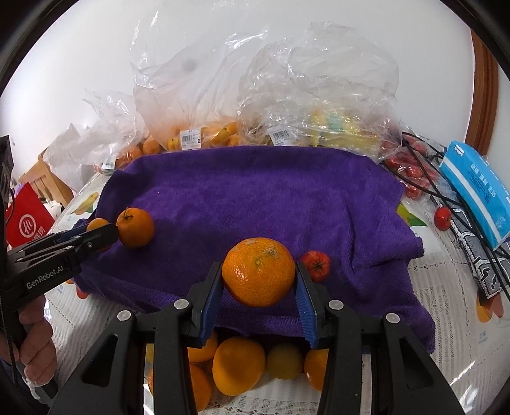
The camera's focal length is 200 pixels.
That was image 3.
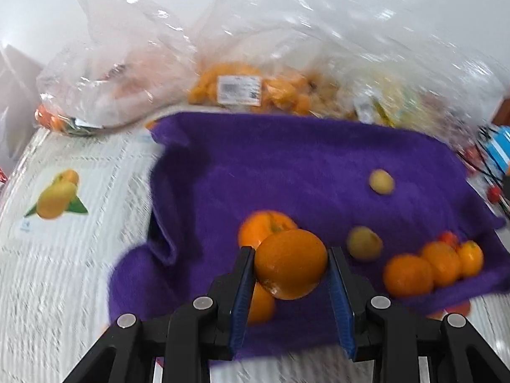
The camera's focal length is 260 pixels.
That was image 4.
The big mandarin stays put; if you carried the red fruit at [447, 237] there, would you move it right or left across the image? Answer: left
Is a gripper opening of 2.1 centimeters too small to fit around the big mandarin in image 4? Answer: yes
